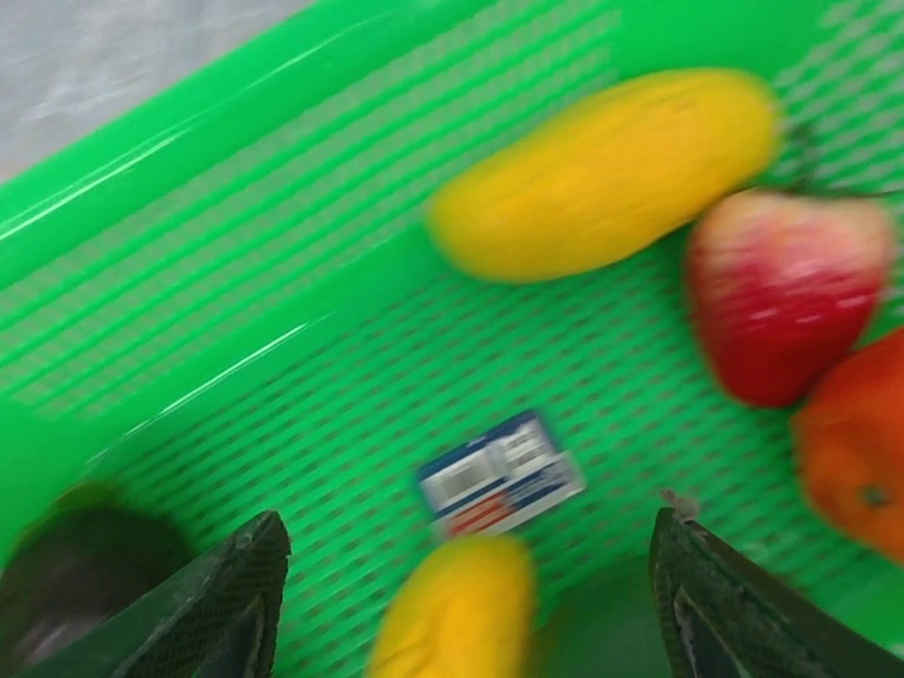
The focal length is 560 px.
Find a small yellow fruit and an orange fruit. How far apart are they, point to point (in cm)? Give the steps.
Small yellow fruit: pixel (459, 601), depth ≈ 15.6 cm
Orange fruit: pixel (855, 480), depth ≈ 15.3 cm
Difference in the image plane ≈ 11.6 cm
Depth difference = 15.6 − 15.3 = 0.3 cm
Straight-line distance = √(difference in the image plane² + depth difference²) = √(11.6² + 0.3²) = 11.6 cm
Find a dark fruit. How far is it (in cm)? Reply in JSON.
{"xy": [71, 558], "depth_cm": 16.1}
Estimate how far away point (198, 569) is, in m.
0.072
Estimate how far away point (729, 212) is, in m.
0.177
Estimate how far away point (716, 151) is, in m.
0.175
